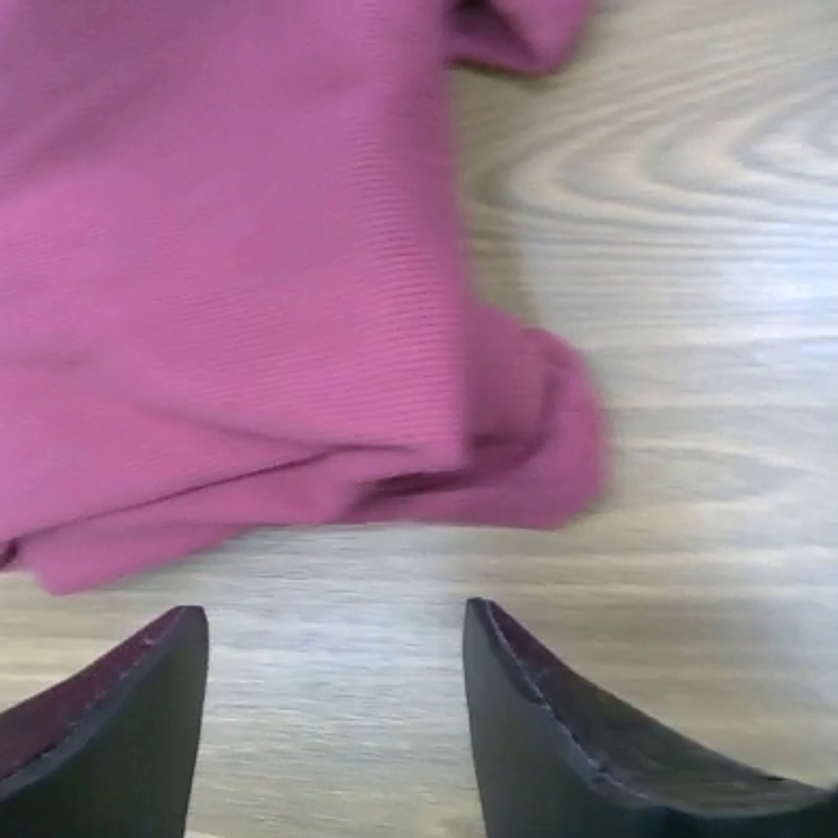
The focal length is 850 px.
To grasp the red ribbed cloth at x=218, y=331, the jaws have to slide left.
The approach depth from the fingertips to the red ribbed cloth at x=218, y=331 is about 7 centimeters.
